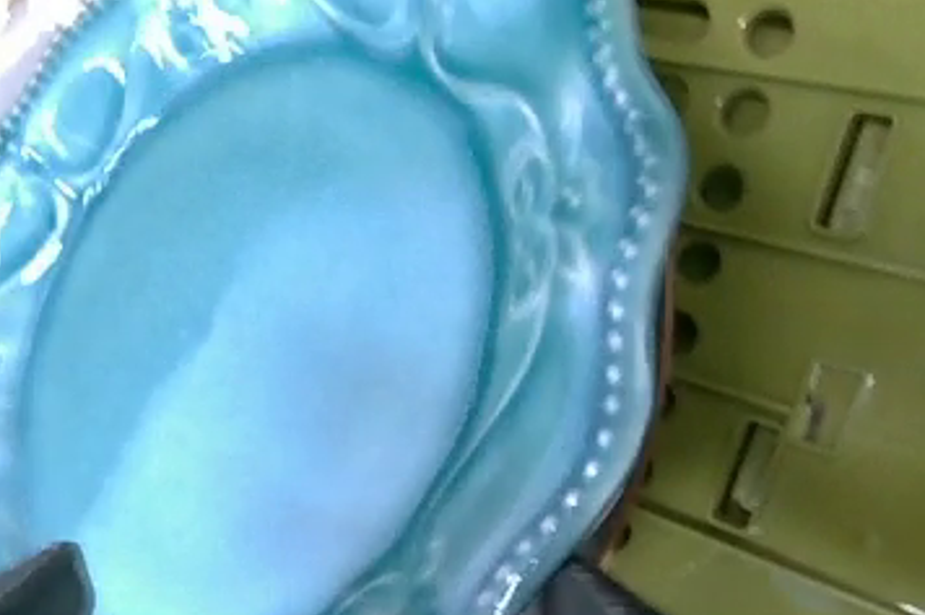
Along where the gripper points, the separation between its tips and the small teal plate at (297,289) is 2.0 inches.
